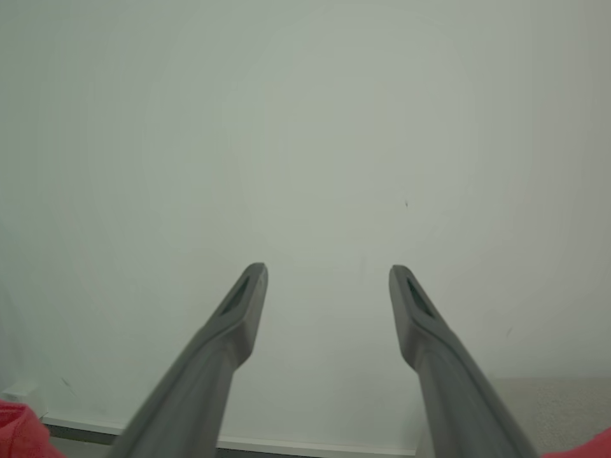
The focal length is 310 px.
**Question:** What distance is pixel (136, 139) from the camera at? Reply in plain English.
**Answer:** Along the camera's viewing axis, pixel (136, 139) is 63.6 centimeters out.

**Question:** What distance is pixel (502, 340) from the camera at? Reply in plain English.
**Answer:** Along the camera's viewing axis, pixel (502, 340) is 54.5 centimeters out.

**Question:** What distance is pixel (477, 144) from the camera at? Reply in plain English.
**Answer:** Along the camera's viewing axis, pixel (477, 144) is 49.8 centimeters out.

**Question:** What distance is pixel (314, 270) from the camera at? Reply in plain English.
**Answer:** Along the camera's viewing axis, pixel (314, 270) is 60.3 centimeters out.

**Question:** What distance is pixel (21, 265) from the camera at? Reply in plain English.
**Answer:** Along the camera's viewing axis, pixel (21, 265) is 76.0 centimeters out.

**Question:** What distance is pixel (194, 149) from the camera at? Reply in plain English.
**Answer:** Along the camera's viewing axis, pixel (194, 149) is 61.3 centimeters out.

